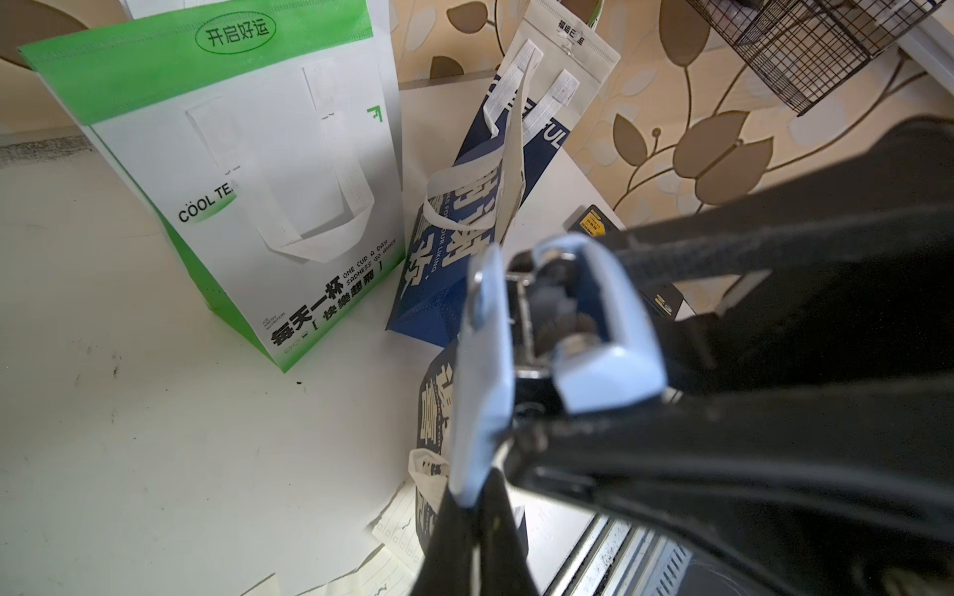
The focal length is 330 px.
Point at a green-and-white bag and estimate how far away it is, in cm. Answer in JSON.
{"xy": [226, 102], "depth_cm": 21.0}
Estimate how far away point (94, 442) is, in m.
0.286
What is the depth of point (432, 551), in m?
0.067
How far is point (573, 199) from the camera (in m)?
0.677
